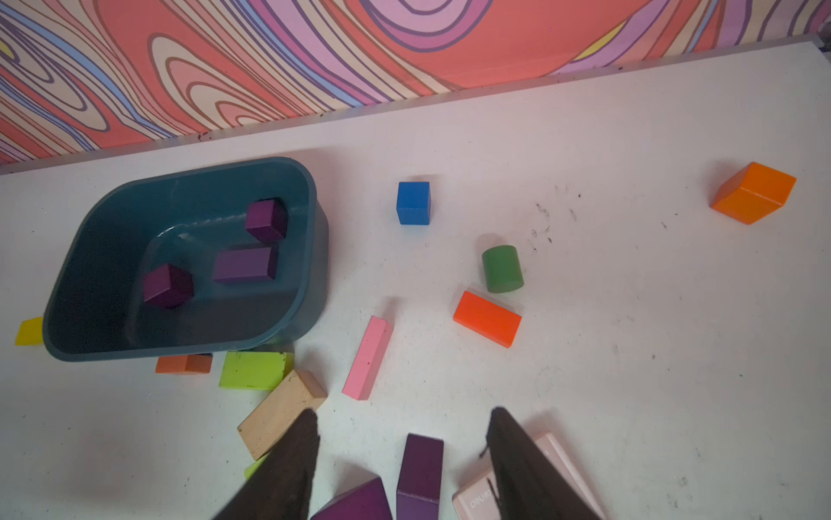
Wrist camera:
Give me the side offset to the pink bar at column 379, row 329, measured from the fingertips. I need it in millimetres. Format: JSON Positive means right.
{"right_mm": -20}
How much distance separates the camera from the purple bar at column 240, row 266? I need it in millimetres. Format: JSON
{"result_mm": 299}
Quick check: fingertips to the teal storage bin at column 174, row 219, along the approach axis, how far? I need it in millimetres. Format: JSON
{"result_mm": 258}
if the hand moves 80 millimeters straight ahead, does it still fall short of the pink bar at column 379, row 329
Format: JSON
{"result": true}
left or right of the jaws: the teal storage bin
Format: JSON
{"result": "left"}
